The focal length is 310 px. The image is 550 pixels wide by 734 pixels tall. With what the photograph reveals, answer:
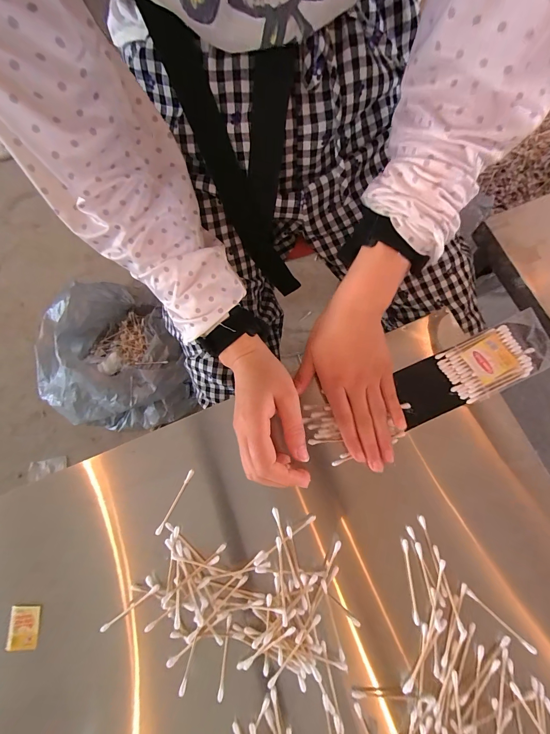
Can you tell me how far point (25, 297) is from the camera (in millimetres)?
1016

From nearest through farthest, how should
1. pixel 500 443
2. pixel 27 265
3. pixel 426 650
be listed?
pixel 426 650
pixel 27 265
pixel 500 443

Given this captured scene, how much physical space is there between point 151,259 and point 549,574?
5.873 feet

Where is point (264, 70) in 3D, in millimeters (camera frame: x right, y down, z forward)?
(-9, -247, 258)

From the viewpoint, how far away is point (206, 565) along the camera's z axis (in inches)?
11.90

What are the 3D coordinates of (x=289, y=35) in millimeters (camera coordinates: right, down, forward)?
(11, -239, 223)

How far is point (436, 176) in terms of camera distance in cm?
24.9

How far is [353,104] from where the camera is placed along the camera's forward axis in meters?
0.284

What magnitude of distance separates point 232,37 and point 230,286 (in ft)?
0.587

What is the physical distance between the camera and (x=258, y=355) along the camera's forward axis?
309mm

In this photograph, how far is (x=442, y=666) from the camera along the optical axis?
0.279 m

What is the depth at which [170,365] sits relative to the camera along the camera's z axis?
0.750 metres

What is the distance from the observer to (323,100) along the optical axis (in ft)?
0.923

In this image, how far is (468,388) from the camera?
32.6cm

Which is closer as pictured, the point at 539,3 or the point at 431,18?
the point at 539,3

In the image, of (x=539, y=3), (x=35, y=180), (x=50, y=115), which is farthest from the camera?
(x=35, y=180)

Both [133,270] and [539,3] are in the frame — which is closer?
[539,3]

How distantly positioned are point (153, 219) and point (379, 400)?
0.906 ft

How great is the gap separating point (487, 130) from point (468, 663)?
45.0cm

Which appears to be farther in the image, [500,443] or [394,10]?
[500,443]

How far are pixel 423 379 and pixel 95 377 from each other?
69.8cm

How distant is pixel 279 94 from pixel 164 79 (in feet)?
0.350

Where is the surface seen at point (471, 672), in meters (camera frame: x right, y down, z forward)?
(0.177, 0.275, 0.278)
